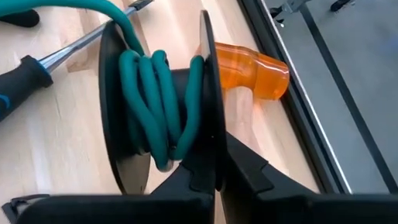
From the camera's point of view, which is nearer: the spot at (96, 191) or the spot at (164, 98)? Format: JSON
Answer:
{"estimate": "spot at (164, 98)"}
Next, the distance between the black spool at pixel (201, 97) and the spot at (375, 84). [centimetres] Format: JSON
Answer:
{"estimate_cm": 182.5}
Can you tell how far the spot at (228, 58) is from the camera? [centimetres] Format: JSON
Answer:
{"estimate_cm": 25.5}
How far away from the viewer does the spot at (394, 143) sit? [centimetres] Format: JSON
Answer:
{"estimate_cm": 146.5}
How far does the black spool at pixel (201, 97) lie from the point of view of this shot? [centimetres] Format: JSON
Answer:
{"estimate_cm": 9.9}
